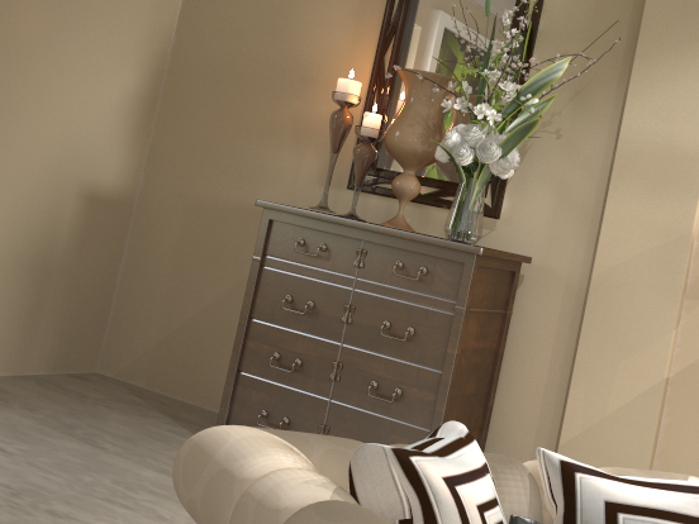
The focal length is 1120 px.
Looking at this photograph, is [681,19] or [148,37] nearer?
[681,19]

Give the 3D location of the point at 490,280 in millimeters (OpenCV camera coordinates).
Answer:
(438, 56, 3486)

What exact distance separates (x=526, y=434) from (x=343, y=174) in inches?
44.5

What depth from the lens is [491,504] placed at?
1.29 metres

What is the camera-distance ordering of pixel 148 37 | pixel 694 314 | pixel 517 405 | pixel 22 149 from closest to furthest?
pixel 694 314, pixel 517 405, pixel 22 149, pixel 148 37

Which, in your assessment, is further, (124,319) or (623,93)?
(124,319)

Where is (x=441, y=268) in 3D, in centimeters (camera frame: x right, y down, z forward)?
(28, 2, 339)

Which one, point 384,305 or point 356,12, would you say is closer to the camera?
point 384,305

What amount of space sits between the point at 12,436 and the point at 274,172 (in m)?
1.40

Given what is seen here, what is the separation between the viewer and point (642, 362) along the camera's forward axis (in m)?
3.46

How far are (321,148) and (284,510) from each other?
304 centimetres

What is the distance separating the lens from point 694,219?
3403 mm

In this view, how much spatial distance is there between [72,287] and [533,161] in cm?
183

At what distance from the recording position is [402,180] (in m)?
3.70

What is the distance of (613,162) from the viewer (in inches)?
142

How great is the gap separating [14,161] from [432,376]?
1.68 meters

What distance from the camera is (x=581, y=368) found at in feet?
11.7

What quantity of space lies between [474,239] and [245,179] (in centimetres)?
119

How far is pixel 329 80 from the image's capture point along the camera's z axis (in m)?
4.14

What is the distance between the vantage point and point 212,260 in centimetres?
435

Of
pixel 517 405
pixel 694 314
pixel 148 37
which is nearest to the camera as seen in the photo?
pixel 694 314

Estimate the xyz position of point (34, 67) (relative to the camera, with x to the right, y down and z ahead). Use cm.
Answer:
(-111, -68, 394)

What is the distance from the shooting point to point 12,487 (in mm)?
2871
